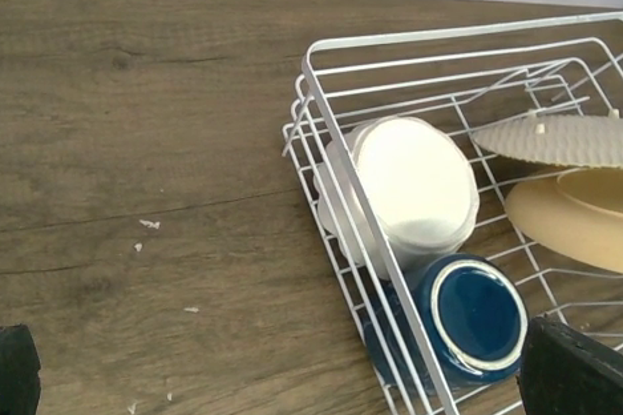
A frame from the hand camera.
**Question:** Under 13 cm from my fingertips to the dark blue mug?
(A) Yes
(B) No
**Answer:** B

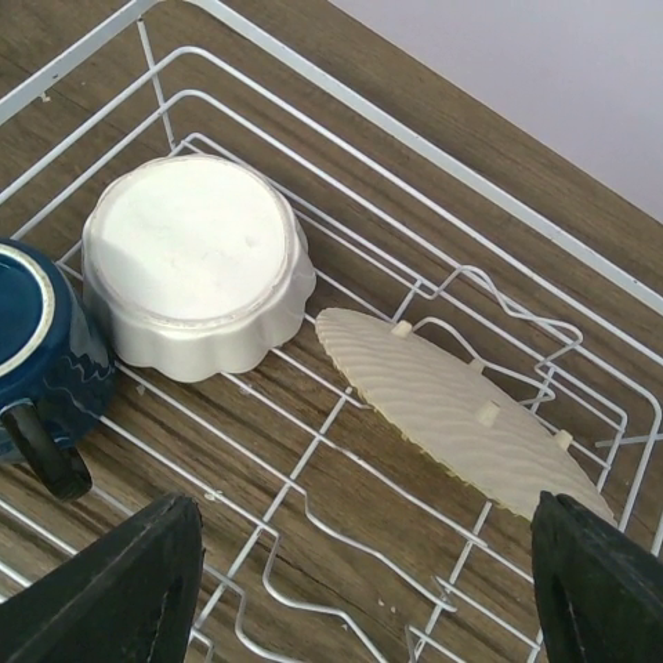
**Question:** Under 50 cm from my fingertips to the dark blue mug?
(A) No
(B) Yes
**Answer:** B

